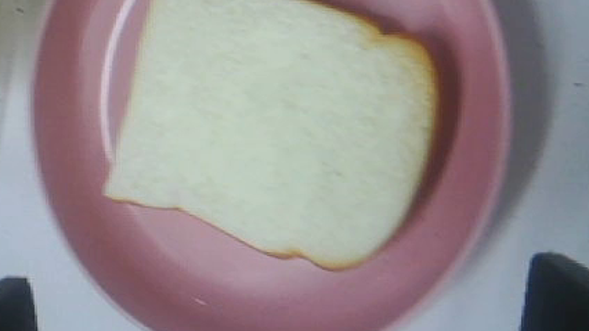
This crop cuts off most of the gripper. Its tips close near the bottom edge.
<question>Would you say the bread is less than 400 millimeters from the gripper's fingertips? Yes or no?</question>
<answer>Yes.</answer>
